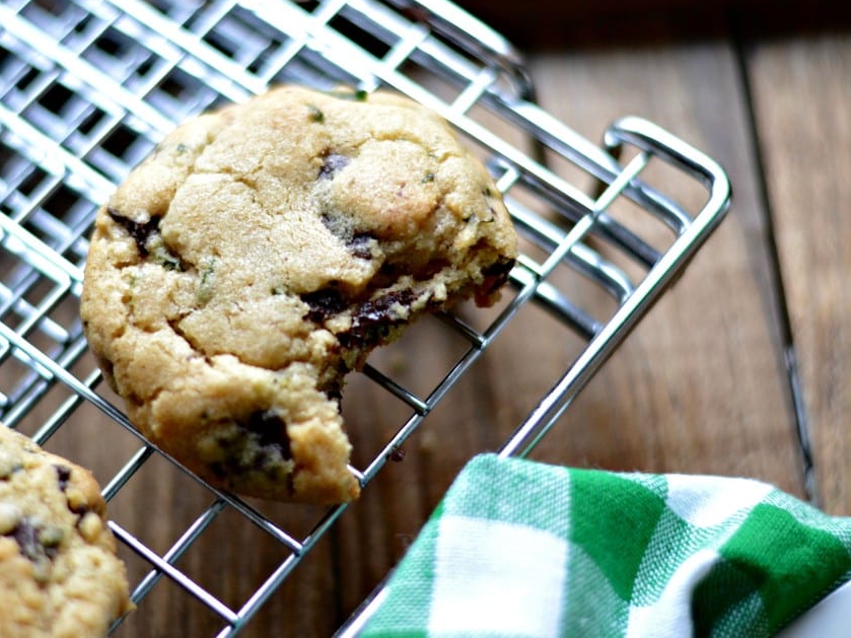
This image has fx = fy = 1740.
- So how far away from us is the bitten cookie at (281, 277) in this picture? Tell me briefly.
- From the lens, the bitten cookie at (281, 277) is about 28.7 centimeters away.
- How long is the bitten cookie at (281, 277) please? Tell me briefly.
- Along its longest axis, the bitten cookie at (281, 277) measures 7.2 centimeters.
